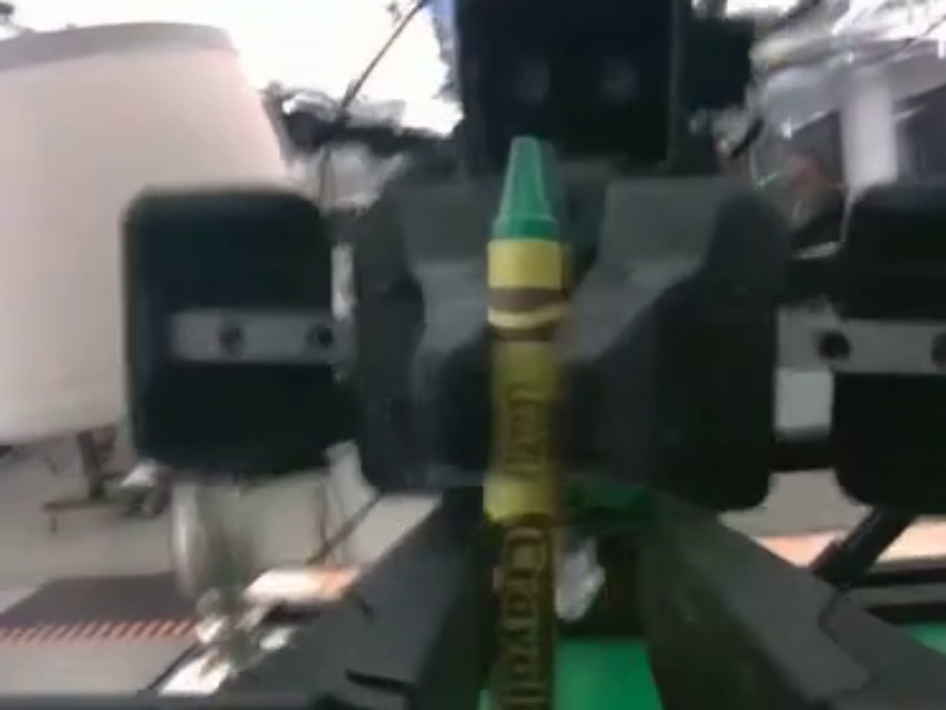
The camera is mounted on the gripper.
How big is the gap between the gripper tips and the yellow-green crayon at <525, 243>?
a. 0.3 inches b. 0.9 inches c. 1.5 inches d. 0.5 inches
c. 1.5 inches

